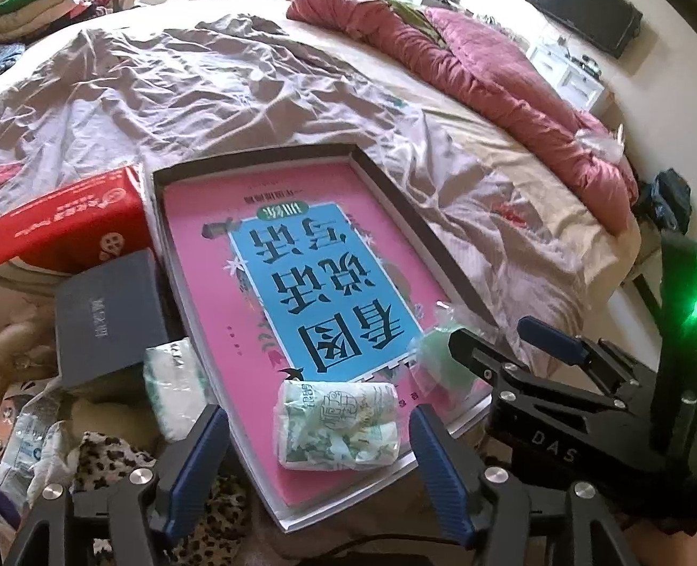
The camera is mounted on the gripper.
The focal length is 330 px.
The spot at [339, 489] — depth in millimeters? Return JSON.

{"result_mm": 170}

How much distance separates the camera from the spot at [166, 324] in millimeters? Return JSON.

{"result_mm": 161}

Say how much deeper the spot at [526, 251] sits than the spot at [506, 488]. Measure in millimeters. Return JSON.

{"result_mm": 306}

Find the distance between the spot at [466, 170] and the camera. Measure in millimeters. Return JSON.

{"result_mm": 432}

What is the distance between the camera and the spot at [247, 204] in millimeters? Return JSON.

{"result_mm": 287}

